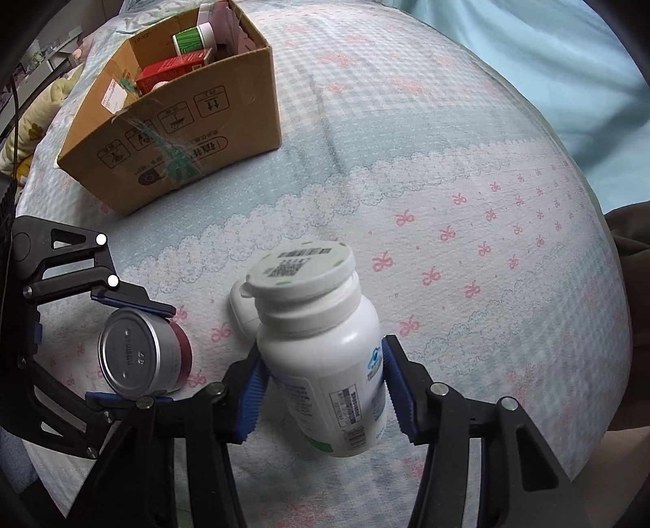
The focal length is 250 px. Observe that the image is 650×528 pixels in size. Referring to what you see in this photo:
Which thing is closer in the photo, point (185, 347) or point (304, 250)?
point (304, 250)

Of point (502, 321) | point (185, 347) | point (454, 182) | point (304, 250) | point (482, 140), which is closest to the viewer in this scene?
point (304, 250)

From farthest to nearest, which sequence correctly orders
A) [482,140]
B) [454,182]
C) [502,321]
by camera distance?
[482,140]
[454,182]
[502,321]

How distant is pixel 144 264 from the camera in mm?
164

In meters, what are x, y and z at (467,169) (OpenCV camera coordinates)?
(0.140, -0.107, 0.200)

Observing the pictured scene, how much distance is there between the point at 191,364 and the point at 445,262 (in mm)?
195

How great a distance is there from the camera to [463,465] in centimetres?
4.1

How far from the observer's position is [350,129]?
0.200 m

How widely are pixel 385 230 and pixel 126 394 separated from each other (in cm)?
20.2

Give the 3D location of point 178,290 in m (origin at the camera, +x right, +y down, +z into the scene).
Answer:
(-0.108, 0.009, 0.161)

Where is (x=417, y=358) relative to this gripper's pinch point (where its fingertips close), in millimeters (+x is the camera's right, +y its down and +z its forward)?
(61, 17, 26)

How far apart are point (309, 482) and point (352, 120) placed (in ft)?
0.993

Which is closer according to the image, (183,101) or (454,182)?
(183,101)

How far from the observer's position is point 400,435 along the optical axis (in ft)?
0.460

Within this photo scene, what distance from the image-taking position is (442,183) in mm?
192

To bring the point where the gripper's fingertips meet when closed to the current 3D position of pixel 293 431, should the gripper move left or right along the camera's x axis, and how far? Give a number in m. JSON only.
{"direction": "left", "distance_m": 0.022}

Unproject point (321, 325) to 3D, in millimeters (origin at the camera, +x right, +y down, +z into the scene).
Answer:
(-1, 16, 83)

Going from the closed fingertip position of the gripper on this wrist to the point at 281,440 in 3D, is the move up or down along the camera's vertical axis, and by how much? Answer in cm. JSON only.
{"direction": "down", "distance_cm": 6.9}

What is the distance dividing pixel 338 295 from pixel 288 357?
0.028m

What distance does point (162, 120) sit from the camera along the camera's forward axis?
0.365 ft

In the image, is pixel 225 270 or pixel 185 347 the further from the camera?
pixel 225 270

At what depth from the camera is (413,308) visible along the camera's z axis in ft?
0.536

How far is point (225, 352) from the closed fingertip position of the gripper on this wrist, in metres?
0.073

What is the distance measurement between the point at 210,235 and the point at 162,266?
0.047 m

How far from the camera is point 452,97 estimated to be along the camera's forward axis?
235 mm

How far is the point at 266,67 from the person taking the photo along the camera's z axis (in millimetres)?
112

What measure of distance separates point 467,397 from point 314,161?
0.726 feet
